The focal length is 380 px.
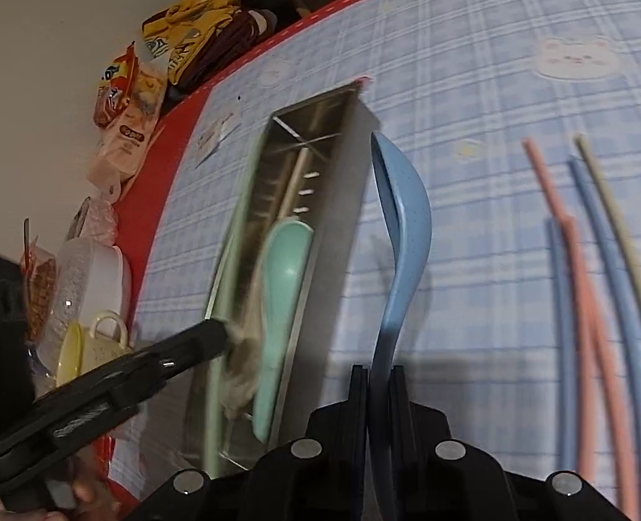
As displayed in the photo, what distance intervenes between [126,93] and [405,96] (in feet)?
2.070

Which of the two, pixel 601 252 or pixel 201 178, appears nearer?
pixel 601 252

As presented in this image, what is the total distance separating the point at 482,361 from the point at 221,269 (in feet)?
0.608

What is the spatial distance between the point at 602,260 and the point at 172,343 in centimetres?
21.4

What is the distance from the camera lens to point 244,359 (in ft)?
0.814

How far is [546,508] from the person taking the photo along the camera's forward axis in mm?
53

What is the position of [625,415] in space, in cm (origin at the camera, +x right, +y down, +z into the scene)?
(12.5, 6.5, 11.1)

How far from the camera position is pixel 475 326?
0.580ft

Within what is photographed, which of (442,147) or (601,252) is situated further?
(442,147)

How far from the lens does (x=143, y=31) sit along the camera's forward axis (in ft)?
2.638

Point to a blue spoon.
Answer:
(400, 237)

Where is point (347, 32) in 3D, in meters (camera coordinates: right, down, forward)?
(0.022, -0.258, 0.375)

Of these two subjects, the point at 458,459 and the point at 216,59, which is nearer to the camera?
the point at 458,459

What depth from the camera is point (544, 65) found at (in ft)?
0.659

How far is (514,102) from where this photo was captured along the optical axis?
20.7cm

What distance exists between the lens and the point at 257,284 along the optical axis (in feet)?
0.862

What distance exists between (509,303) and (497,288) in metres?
0.011

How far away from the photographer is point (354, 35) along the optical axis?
36.3 centimetres
